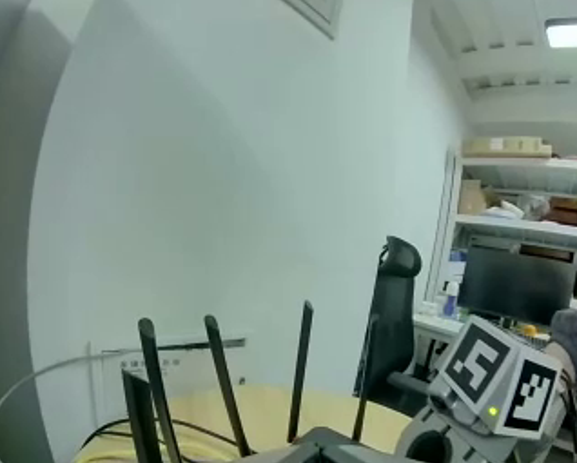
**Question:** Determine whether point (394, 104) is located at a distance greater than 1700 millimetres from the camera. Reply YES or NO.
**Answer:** NO

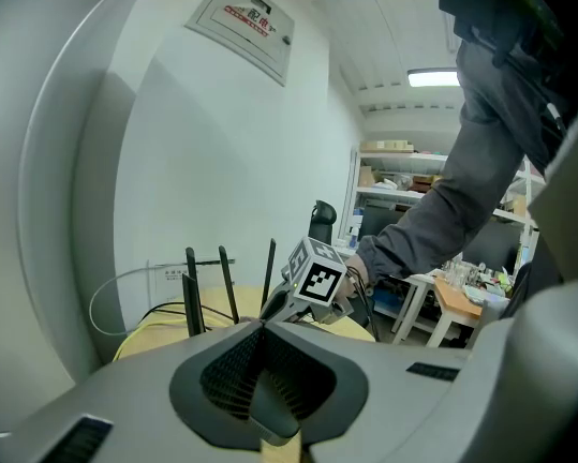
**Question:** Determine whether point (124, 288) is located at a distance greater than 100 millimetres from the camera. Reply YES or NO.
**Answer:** YES

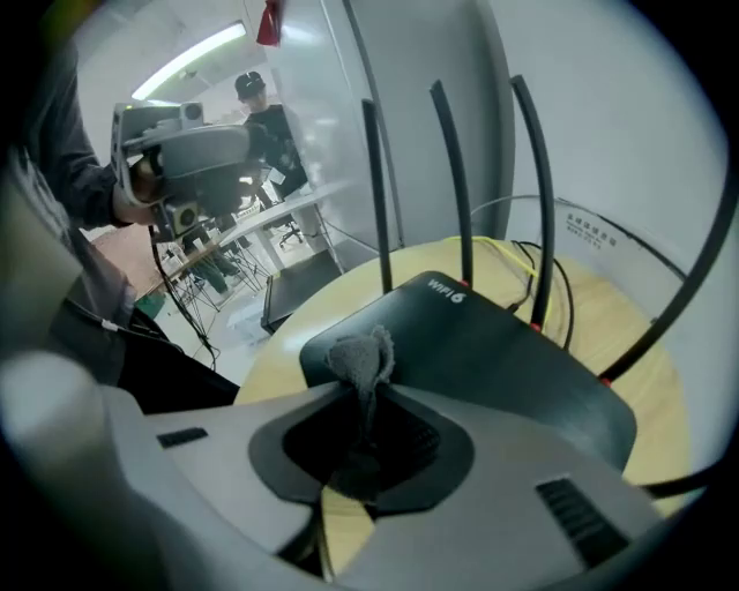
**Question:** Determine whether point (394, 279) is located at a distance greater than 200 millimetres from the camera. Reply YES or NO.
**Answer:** YES

